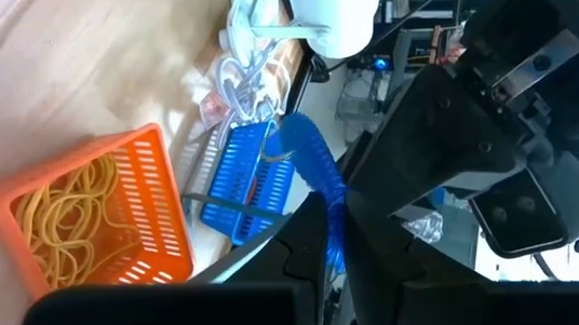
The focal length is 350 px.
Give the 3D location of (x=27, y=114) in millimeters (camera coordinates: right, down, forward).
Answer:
(-174, -32, 240)

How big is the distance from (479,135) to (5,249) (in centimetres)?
29.4

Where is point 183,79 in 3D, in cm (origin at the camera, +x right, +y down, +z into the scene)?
(-10.8, -8.5, 36.3)

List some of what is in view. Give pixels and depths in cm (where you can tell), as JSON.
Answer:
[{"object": "red-orange bin", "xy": [105, 219], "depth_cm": 30.2}, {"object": "blue coiled ring band", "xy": [311, 160]}]

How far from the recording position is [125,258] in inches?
12.78

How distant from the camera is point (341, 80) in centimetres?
329.5

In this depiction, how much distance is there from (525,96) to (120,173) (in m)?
0.293

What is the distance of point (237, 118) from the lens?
1.442 feet

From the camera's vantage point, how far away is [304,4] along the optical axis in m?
0.366

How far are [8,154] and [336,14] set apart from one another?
1.006 ft

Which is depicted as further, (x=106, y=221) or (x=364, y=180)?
(x=106, y=221)

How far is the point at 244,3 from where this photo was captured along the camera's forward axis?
41.6 centimetres

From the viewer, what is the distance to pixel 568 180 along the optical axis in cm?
17.4

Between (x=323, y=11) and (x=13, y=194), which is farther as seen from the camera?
(x=323, y=11)

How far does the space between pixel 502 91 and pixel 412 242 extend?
10.1 cm

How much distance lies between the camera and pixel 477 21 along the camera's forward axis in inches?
5.35

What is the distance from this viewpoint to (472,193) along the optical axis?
18.0 cm

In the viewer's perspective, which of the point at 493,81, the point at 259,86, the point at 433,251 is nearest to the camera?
the point at 433,251
